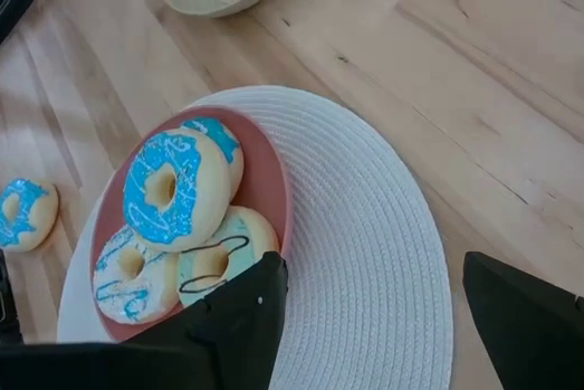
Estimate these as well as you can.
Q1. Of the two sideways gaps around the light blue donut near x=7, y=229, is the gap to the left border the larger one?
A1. no

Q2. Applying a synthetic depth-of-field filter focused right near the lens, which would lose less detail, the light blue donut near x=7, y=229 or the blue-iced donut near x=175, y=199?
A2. the blue-iced donut

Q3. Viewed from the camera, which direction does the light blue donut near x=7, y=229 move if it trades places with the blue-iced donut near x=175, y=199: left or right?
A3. right

